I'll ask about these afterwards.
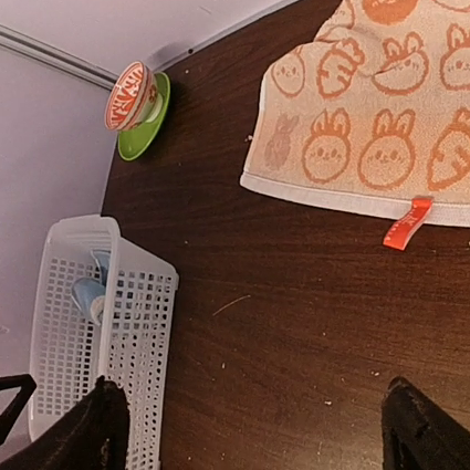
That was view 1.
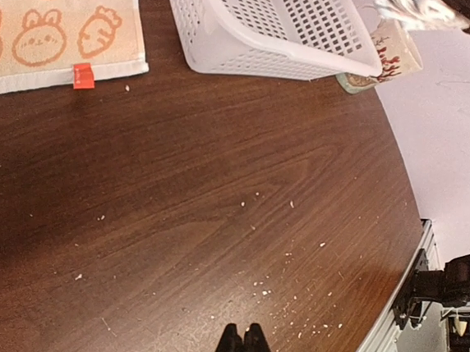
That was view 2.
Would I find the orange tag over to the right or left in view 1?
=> Right.
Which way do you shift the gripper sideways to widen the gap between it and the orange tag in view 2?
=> Right.
